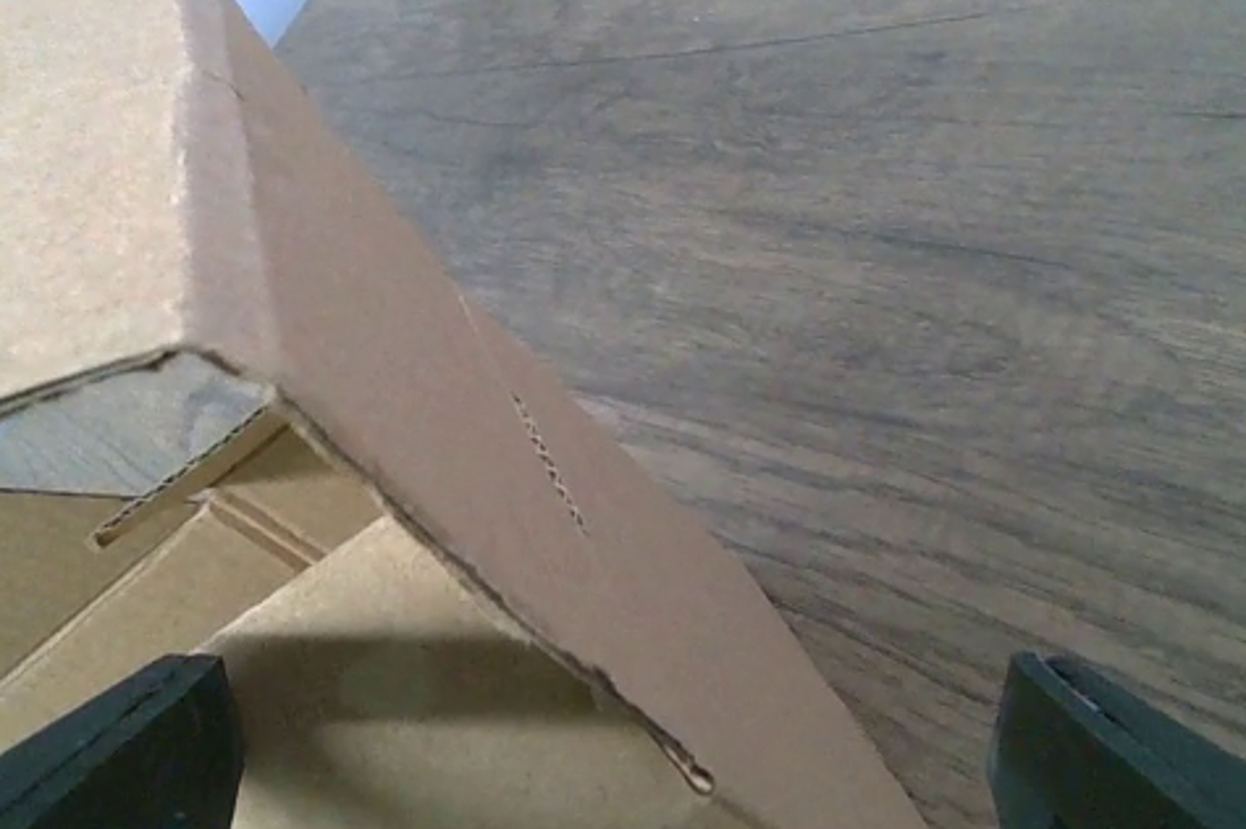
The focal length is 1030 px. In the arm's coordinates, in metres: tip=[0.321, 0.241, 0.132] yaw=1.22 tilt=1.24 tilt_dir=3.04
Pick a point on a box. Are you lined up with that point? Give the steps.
Box: pixel (546, 748)
Where the gripper would land if it went straight down: (615, 718)
Gap right in the picture ≈ -0.005 m
Gap up in the picture ≈ -0.003 m
Picture right, in the arm's axes = (cos(yaw), sin(yaw)) = (cos(1.22), sin(1.22)) = (0.344, 0.939)
Picture up, in the arm's axes = (-sin(yaw), cos(yaw)) = (-0.939, 0.344)
Move = gap right * picture right + gap up * picture up = -0.005 * (0.344, 0.939) + (-0.003) * (-0.939, 0.344) = (0.001, -0.006) m
Target = tip + move = (0.321, 0.241) + (0.001, -0.006) = (0.322, 0.235) m
Length of the move = sqrt(0.001^2 + (-0.006)^2) = 0.006 m
Lined up (within 0.02 m)? 0.006 < 0.02, so yes
